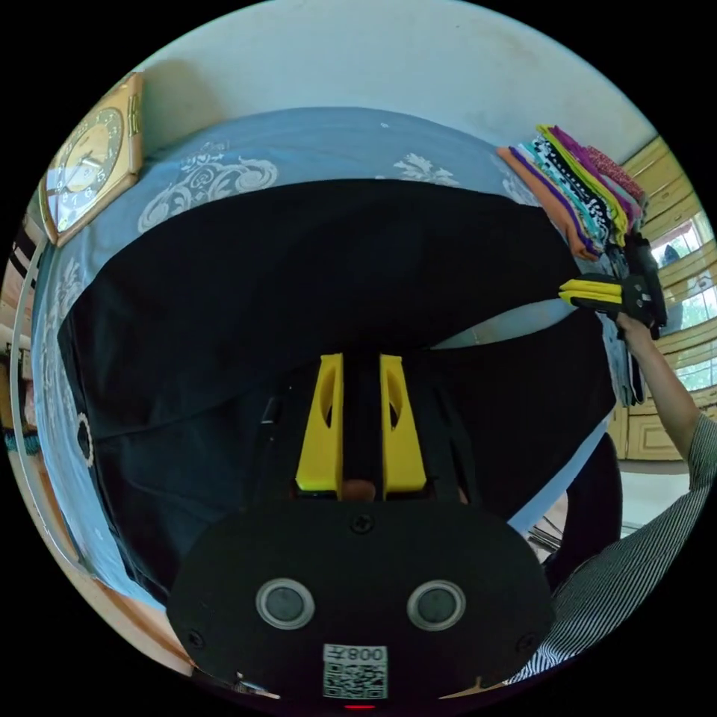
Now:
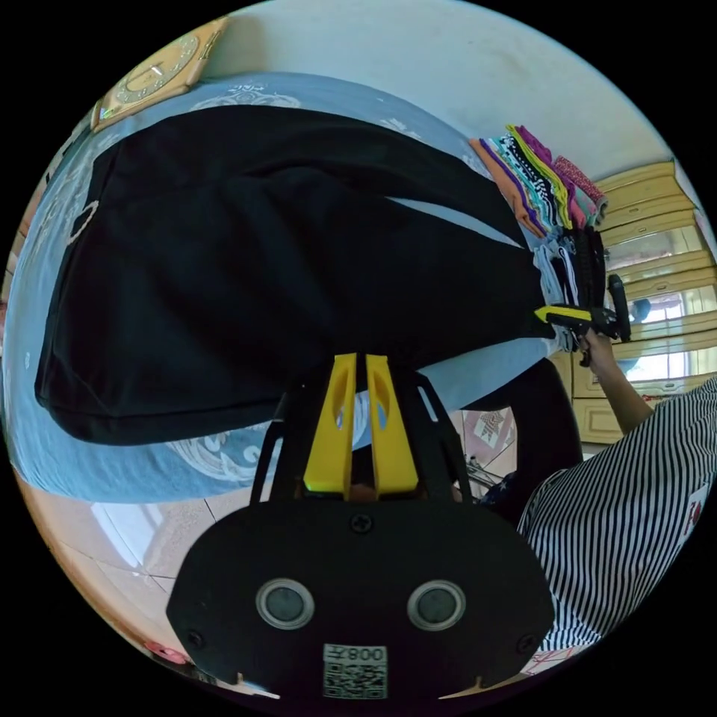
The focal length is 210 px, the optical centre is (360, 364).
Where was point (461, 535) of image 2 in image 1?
on the gripper
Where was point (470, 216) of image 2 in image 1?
[538, 302]
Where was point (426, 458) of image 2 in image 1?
on the gripper
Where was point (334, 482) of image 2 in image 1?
on the gripper
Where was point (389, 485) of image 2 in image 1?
on the gripper
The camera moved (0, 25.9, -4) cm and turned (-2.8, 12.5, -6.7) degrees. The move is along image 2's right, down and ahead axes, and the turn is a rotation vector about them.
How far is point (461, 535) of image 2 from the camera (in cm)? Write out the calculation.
Match in image 1: it moves with the camera, so can't triangulate
Depth by eye ≈ 4.2 cm
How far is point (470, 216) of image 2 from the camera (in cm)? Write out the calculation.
Match in image 1: (538, 302)
Lens distortion: too large to triangulate
Depth by eye ≈ 38.6 cm
